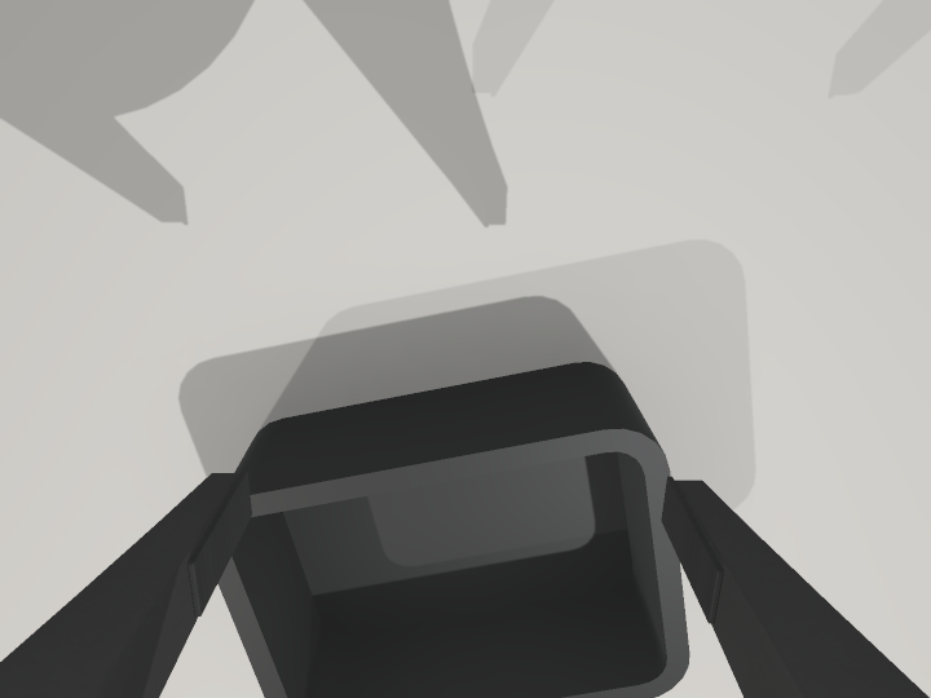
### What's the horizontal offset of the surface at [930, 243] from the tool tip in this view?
Right by 5 inches.

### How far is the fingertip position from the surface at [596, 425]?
2 inches.

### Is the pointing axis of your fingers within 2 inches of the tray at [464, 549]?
No.

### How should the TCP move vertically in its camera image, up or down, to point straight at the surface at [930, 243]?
Up.

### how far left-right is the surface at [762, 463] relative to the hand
Right by 3 inches.

